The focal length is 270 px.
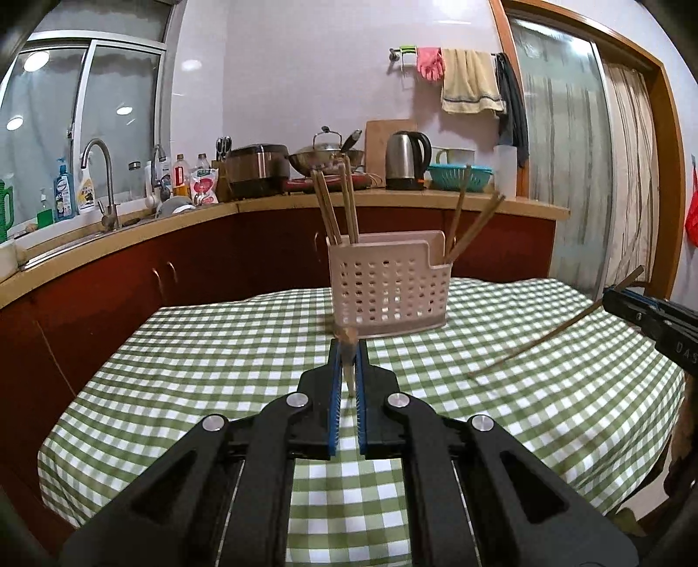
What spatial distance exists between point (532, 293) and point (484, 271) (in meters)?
0.249

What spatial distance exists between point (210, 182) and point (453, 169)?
1.049 meters

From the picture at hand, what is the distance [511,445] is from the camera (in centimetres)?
4.8

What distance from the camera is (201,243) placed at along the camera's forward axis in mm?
772

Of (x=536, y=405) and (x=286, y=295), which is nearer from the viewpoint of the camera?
(x=536, y=405)

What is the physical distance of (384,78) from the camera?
1080 millimetres

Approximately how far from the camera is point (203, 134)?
50.54 inches

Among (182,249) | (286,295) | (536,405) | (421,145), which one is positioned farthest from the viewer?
(421,145)

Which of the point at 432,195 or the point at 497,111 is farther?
the point at 497,111

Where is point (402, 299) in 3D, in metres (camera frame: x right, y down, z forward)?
(0.078, 0.025, 0.388)

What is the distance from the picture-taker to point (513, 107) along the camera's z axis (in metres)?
0.866

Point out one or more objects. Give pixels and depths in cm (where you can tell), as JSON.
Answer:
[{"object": "perforated utensil holder", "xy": [388, 289], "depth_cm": 37.8}, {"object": "wooden chopstick", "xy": [347, 362]}, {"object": "green checked tablecloth", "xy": [197, 362], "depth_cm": 34.5}]

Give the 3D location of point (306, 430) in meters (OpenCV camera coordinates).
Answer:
(-0.012, 0.040, 0.064)

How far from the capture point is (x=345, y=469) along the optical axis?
19.8cm

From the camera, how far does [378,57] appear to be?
103.6cm

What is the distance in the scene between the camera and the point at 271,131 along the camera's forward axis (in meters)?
1.349

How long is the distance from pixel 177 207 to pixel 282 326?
744mm

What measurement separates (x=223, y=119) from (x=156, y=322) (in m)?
1.550
